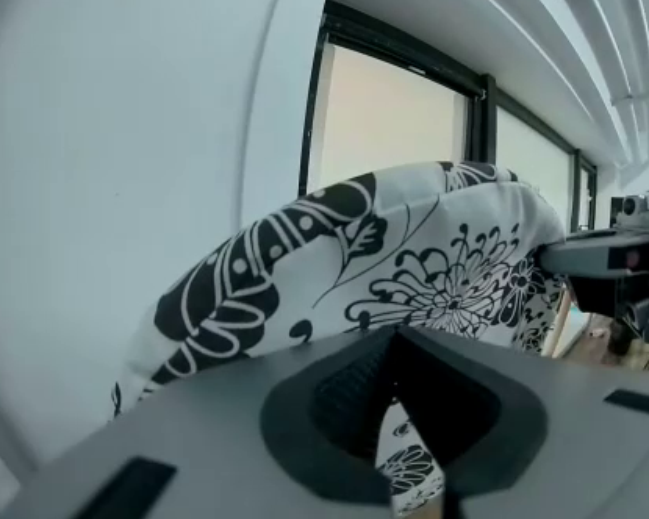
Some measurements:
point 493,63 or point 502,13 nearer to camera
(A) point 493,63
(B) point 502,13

B

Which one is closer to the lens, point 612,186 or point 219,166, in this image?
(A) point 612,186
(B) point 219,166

B

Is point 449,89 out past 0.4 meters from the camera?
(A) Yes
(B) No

A

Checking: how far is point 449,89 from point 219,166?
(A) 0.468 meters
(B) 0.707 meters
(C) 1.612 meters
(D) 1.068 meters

D

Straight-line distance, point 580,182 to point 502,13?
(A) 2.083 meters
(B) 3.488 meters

A

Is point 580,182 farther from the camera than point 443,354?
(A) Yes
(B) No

A

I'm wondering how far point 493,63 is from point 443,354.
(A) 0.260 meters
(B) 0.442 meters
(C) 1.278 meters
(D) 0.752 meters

C

